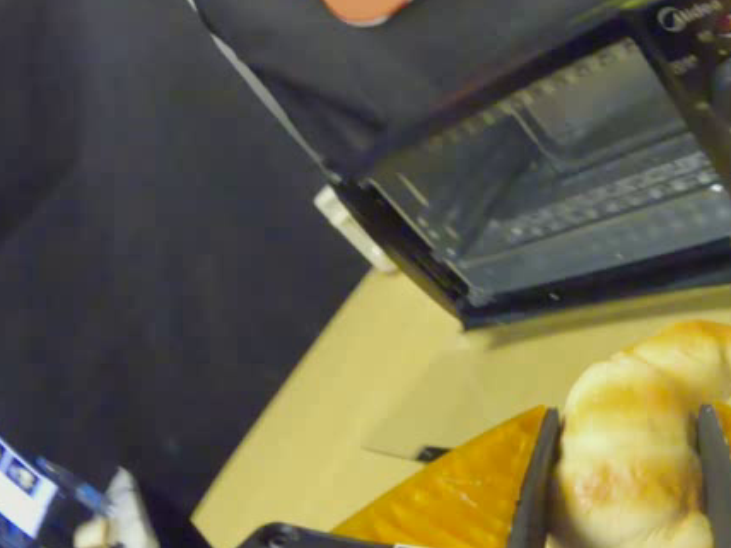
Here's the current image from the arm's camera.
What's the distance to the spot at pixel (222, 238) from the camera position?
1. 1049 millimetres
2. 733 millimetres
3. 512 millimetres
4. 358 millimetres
1
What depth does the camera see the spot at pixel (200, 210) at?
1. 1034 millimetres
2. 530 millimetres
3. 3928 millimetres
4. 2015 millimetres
1
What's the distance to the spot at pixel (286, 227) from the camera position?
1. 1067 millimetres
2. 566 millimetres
1
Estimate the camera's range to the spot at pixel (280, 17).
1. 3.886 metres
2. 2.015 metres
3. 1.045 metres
3
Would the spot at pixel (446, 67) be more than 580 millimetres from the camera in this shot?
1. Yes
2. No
1
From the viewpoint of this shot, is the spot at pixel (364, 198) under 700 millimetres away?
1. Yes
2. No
1
